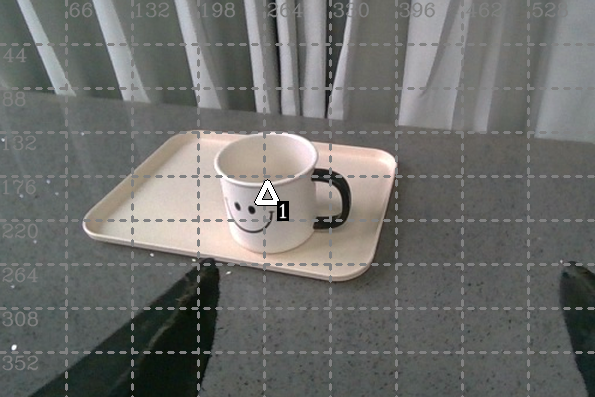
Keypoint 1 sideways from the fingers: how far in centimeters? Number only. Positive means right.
-7.9
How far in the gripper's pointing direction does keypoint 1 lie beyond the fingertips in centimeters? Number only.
25.3
